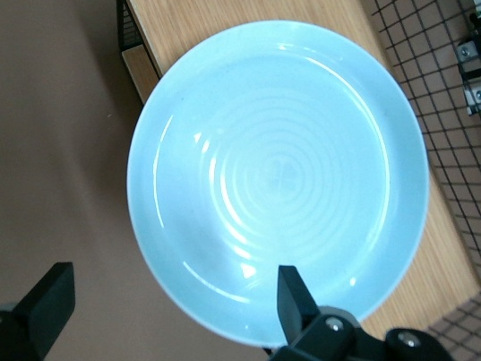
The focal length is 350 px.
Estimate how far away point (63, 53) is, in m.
0.345
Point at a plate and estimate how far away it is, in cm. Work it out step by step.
Location: (276, 176)
Edge pixels: (132, 226), (421, 135)
Size in pixels = √((421 − 132)² + (226 − 135)²) = 303 px
True size ≈ 18.4 cm
Depth = focal length × true size / size in pixels = 350 × 18.4 / 303 = 21.3 cm
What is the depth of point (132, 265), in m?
0.347
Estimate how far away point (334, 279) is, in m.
0.215
